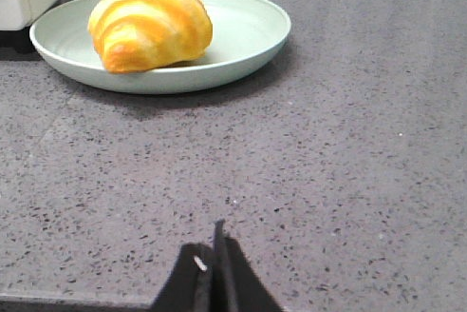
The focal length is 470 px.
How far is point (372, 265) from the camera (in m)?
0.187
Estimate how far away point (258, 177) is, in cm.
23.8
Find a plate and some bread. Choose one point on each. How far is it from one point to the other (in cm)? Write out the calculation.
Plate: at (252, 27), depth ≈ 39.8 cm
Bread: at (149, 25), depth ≈ 27.7 cm
Gap across the image ≈ 8.0 cm
Depth gap = 39.8 − 27.7 = 12.1 cm
Distance = √(gap across the image² + depth gap²) = √(8.0² + 12.1²) = 14.5 cm
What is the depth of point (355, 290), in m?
0.178
